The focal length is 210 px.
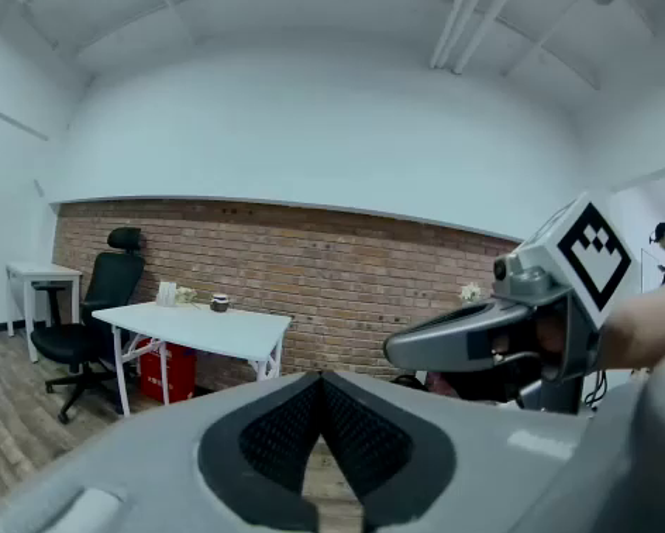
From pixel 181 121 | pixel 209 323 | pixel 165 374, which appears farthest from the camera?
pixel 181 121

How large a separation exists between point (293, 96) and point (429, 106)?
963 mm

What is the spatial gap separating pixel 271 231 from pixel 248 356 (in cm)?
88.8

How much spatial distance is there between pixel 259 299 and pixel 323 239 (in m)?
0.56

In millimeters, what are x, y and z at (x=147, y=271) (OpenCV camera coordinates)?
(-1388, 35, 1287)

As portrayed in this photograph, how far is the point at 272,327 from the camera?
942mm

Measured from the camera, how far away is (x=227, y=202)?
132.8 centimetres

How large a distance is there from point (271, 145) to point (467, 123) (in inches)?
56.01

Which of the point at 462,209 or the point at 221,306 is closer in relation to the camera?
the point at 221,306

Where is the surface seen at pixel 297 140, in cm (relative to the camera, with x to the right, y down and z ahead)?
(-21.3, -79.7, 121.8)

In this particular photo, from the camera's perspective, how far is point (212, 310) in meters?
1.06

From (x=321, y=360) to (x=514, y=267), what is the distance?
133.2cm

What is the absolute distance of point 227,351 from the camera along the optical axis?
0.61 meters

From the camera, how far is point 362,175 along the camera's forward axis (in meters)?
1.22

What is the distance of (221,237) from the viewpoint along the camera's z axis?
1317 millimetres

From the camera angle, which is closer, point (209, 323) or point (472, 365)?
point (472, 365)

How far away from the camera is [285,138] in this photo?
1.22m

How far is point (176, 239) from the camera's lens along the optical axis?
130.7 centimetres

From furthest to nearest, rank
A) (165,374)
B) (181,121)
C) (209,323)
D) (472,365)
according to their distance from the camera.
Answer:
(181,121) > (165,374) > (209,323) > (472,365)

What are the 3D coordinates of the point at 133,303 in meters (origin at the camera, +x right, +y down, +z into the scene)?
(-1.550, 0.290, 1.269)

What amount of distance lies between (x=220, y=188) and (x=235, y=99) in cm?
71.4

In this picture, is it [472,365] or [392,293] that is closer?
[472,365]

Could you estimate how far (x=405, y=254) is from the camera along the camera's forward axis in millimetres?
1348
